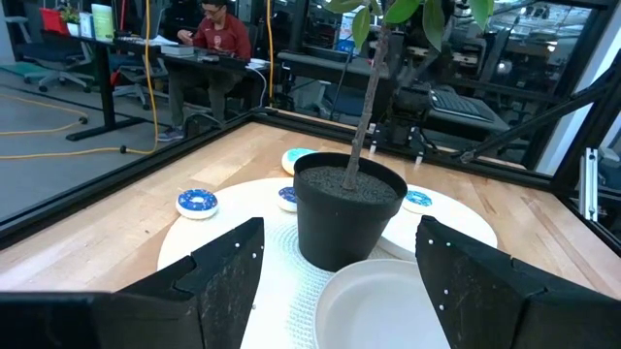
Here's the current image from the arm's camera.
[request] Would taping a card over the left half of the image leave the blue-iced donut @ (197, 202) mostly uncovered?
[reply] no
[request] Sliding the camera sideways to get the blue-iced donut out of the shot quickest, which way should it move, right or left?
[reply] right
